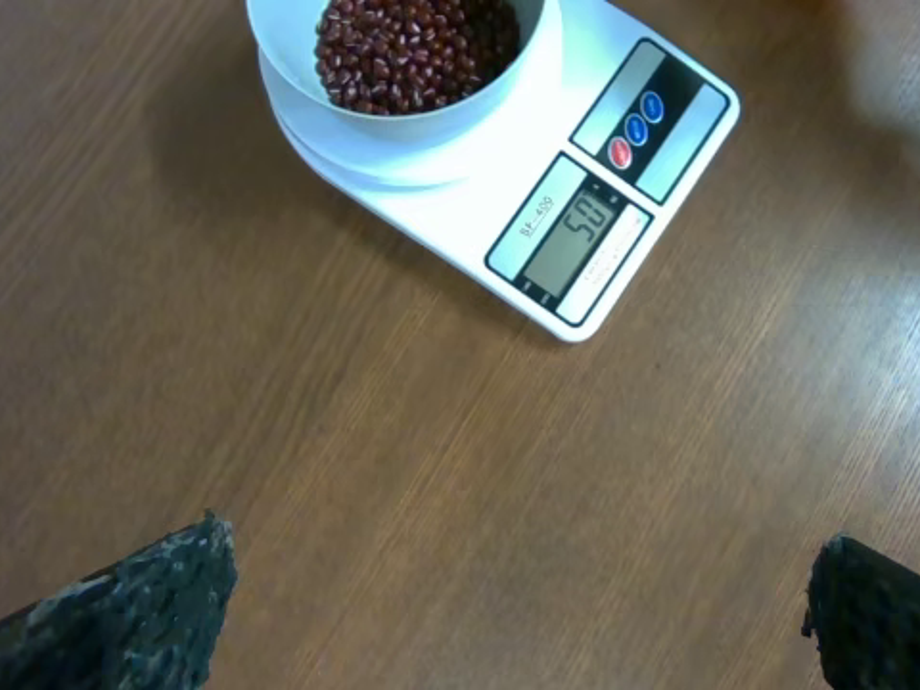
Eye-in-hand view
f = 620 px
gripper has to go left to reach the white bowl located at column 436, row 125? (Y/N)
Y.
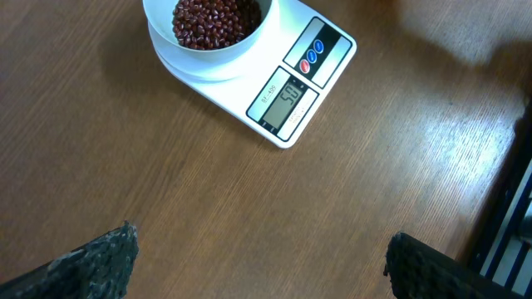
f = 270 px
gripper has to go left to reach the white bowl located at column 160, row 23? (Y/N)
Y.
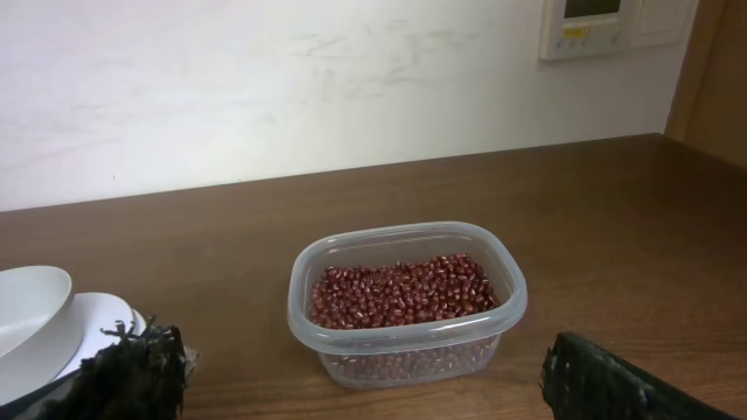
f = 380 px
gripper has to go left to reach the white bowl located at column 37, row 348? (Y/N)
Y.
